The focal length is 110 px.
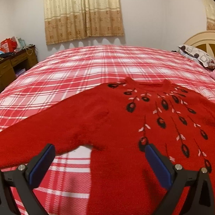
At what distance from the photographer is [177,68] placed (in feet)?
1.68

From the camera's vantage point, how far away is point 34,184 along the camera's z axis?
0.164ft

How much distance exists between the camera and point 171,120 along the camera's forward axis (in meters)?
0.20

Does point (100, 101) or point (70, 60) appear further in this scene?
point (70, 60)

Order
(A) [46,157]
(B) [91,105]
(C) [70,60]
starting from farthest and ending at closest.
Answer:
(C) [70,60]
(B) [91,105]
(A) [46,157]

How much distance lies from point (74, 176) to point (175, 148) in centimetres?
17.5

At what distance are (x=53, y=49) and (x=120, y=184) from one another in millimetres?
2393

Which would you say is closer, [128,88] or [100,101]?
[100,101]

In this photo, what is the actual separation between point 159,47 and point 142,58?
176.0 centimetres

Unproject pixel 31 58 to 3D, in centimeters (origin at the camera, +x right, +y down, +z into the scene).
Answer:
(-149.2, -102.8, 159.5)

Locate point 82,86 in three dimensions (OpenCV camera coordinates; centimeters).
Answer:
(-7.8, -6.7, 33.2)

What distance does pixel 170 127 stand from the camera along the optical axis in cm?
19.0

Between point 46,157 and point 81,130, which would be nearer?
point 46,157

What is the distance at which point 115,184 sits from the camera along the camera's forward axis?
115 millimetres

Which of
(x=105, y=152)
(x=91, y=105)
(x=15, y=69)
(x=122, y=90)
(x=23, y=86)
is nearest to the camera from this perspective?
(x=105, y=152)

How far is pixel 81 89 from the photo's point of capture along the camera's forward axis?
319mm

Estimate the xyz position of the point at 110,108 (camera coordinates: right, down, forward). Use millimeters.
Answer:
(7, 1, 231)

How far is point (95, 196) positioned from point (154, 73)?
45.7cm

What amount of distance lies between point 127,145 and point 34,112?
0.828 ft

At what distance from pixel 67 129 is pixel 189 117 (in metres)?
0.28

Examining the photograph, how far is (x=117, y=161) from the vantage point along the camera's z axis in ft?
0.46

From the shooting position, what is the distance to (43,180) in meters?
0.12

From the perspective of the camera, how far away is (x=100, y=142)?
6.26 inches
